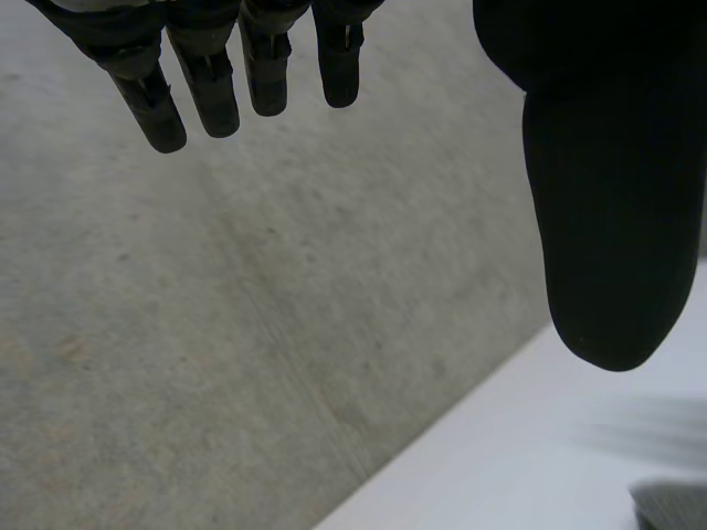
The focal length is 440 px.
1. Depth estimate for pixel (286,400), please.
66.6 cm
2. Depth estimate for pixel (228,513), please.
60.9 cm
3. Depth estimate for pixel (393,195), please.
80.0 cm
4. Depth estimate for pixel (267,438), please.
64.6 cm
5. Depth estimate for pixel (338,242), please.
74.5 cm
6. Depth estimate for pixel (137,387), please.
59.8 cm
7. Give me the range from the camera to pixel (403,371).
74.3 cm
